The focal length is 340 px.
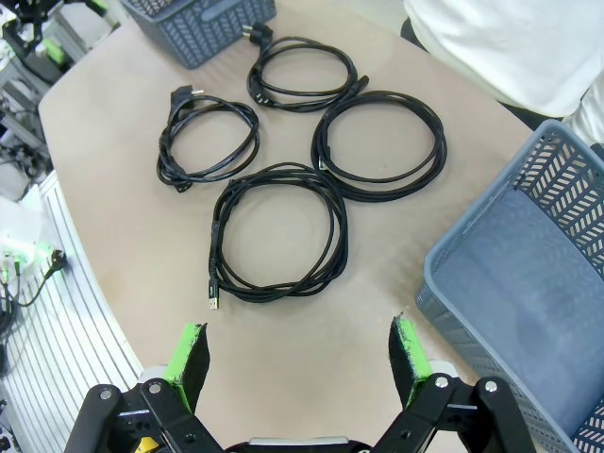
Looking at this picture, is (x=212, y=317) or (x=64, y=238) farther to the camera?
(x=64, y=238)

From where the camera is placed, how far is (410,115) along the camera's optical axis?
16.76 inches

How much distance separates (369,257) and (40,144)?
228.2cm

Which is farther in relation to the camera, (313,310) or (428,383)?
(313,310)

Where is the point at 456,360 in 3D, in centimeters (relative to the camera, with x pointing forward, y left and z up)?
(32.1, -16.5, -13.6)

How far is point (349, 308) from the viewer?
0.36 metres

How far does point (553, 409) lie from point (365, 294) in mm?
271

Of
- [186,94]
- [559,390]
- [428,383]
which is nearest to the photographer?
[428,383]

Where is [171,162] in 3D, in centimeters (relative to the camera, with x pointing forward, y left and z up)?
(44.4, 18.1, 9.7)

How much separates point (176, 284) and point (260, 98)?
0.28 meters

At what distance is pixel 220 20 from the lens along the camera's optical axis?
1.562 ft

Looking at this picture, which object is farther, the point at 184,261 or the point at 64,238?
the point at 64,238

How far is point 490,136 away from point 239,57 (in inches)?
16.32

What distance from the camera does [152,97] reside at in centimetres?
52.4

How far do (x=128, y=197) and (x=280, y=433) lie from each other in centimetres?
38.1

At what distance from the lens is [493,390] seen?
84mm

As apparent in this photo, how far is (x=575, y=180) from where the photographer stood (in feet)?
0.90

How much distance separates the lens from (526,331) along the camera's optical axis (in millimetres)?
311

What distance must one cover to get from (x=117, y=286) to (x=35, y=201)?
53.5 cm

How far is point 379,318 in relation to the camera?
1.149 ft

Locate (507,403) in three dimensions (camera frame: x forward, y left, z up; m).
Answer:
(0.077, -0.059, -0.049)

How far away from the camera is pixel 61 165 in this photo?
1.703ft

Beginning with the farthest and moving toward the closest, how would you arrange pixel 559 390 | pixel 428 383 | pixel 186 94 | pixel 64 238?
pixel 64 238
pixel 186 94
pixel 559 390
pixel 428 383
